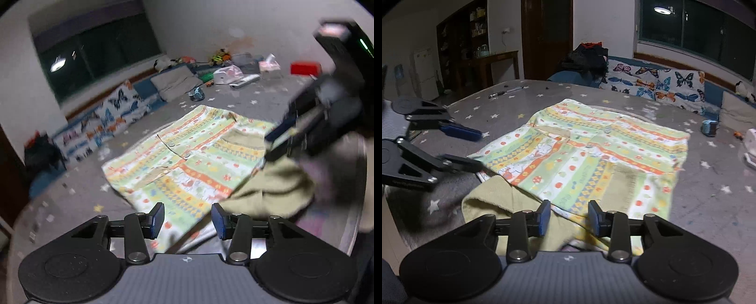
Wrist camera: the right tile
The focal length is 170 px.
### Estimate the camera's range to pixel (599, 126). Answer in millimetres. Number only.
361

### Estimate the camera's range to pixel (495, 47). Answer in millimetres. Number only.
2404

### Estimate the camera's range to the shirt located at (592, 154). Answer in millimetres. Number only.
262

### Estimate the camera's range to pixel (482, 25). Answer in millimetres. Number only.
2280

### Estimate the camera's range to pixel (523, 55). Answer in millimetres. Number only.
2323

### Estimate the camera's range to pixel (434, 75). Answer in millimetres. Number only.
3084

